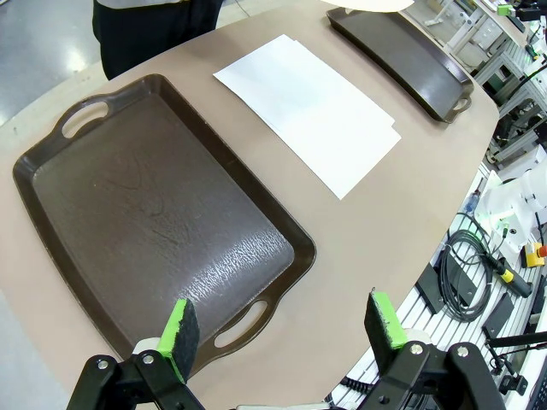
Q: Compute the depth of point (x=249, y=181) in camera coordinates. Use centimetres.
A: Point (x=249, y=181) sits about 43.2 cm away.
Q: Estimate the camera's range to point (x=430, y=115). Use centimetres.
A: It's about 61.4 cm away.
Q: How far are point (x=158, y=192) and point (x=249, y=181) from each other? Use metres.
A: It's about 0.128 m.
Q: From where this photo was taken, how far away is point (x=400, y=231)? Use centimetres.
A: Around 49.0 cm.
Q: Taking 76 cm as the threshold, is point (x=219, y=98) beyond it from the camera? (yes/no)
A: no
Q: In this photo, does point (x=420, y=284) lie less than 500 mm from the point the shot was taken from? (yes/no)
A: no
